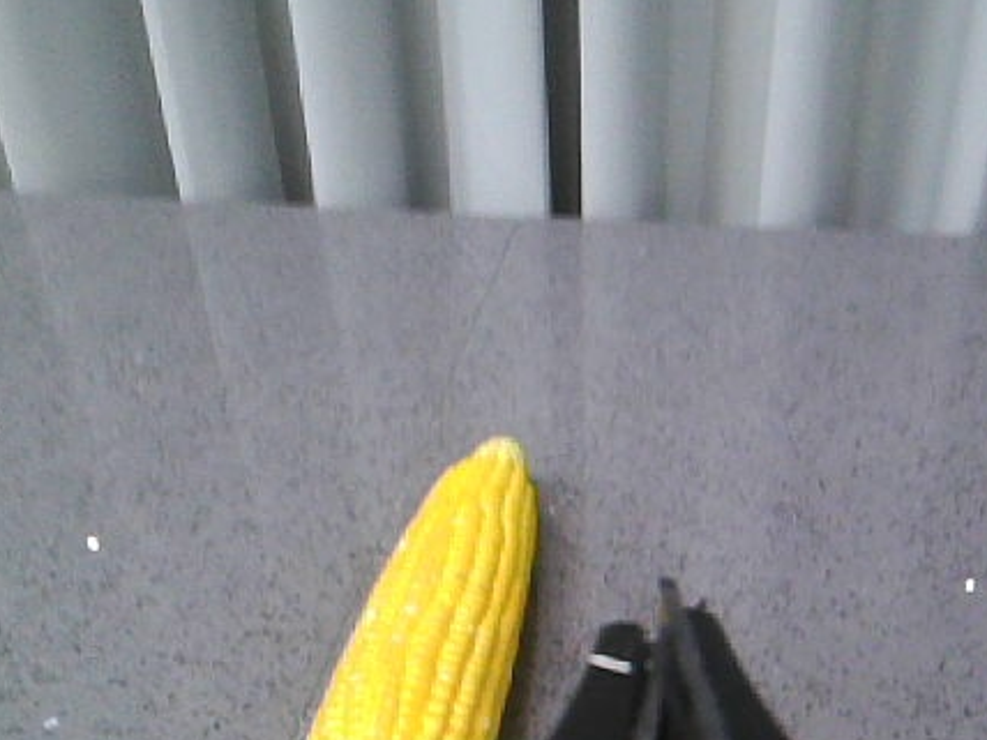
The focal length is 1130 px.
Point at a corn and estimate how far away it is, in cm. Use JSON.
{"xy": [402, 738], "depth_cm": 31.0}
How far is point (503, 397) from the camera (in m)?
0.538
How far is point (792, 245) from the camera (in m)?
0.689
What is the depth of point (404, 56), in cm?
70.0
